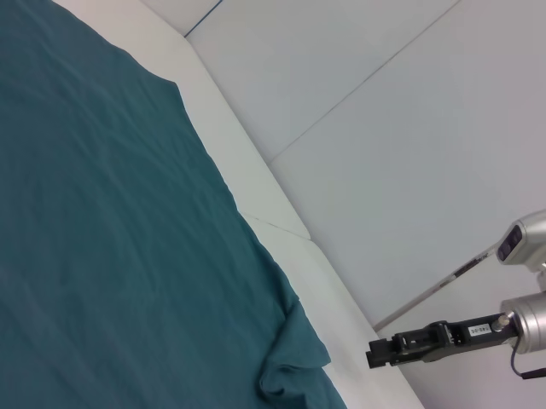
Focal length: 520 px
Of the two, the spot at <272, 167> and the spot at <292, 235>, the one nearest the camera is the spot at <292, 235>.
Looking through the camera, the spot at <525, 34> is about 31.8 inches away.
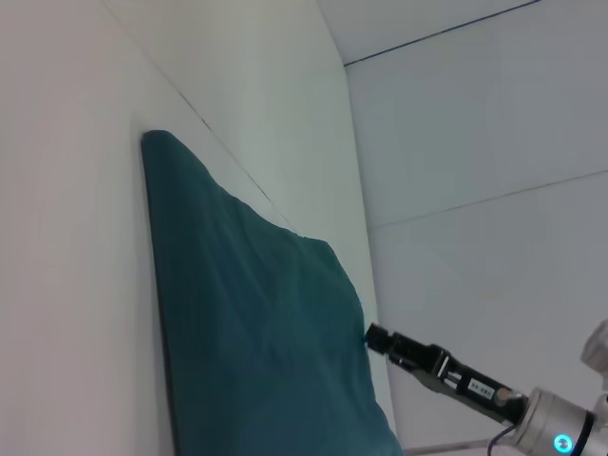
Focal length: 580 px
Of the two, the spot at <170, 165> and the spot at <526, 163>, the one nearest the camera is the spot at <170, 165>.
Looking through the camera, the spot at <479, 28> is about 42.7 inches away.
